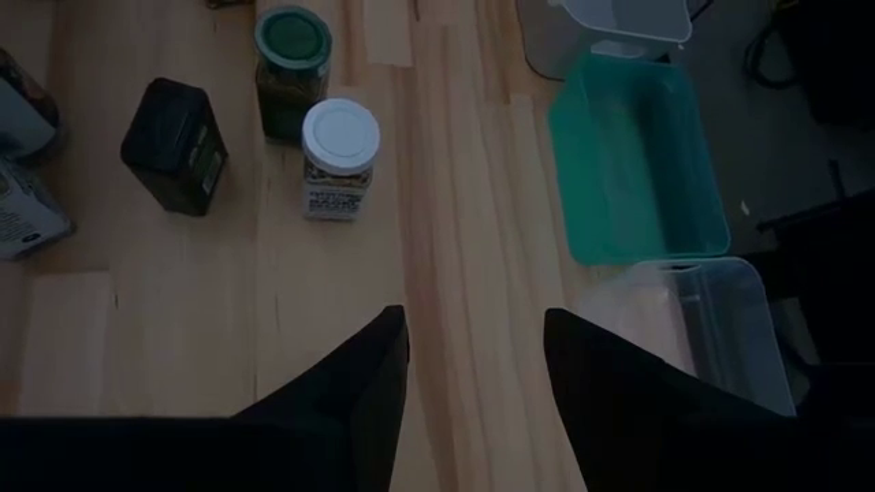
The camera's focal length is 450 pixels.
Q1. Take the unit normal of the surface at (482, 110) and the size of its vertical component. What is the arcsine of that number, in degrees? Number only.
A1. 90

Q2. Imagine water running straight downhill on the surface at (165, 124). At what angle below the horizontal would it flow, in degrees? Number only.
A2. 2

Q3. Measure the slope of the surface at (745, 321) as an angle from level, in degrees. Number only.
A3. 90

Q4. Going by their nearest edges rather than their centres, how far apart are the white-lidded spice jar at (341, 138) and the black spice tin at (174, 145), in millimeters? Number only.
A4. 57

